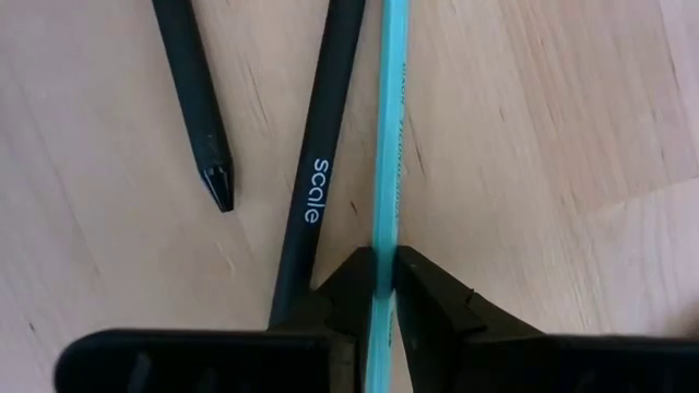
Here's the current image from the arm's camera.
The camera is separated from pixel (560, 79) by 4.2 inches.
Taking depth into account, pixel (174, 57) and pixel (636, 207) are 5.8 inches apart.
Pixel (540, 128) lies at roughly 4.3 inches from the camera.
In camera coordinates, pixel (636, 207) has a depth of 4.4 inches.
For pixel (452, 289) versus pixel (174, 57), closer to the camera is pixel (452, 289).
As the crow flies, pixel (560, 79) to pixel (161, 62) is 4.7 inches.
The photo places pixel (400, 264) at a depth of 3.6 inches.
